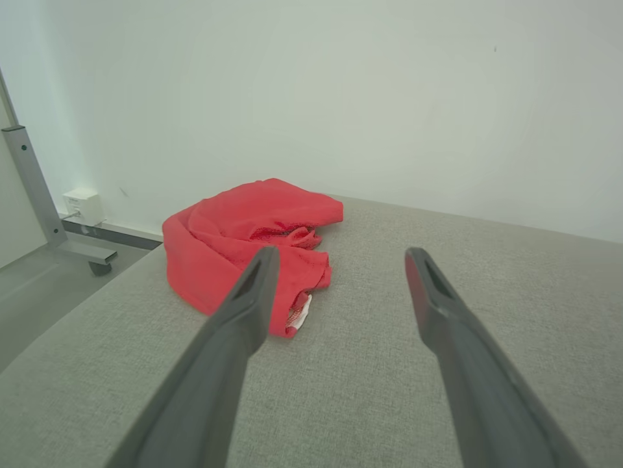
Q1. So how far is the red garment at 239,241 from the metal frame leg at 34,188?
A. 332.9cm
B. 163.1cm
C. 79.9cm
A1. C

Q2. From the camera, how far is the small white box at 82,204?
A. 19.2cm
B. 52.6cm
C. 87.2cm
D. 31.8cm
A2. C

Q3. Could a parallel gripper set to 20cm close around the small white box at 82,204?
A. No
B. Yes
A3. B

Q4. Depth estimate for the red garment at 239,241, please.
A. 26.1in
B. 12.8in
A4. B

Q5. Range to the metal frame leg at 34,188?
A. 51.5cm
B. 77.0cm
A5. B

